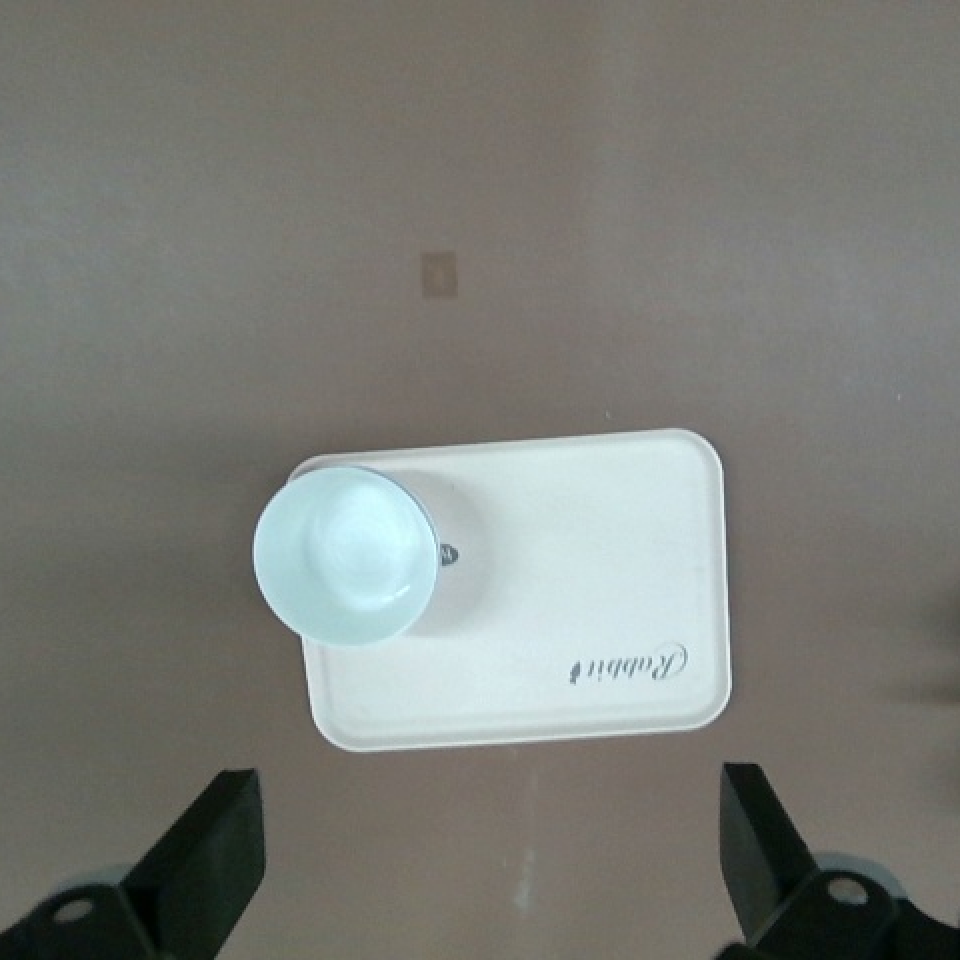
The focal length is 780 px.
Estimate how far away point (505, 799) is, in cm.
58.7
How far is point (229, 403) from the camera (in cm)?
54.3
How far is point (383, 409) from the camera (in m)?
0.542
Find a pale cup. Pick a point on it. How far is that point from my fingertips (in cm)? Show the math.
Where the fingertips would meet: pixel (495, 781), depth: about 16.4 cm
Pale cup: pixel (349, 557), depth: about 54.4 cm
Ahead = object depth - fingertip depth = 54.4 - 16.4 = 38.0 cm
Right of the fingertips: about -12.7 cm
Down from the fingertips: about -1.4 cm
Total distance = sqrt(ahead^2 + right^2 + down^2) = sqrt(38.0^2 + (-12.7)^2 + (-1.4)^2) = 40.1 cm
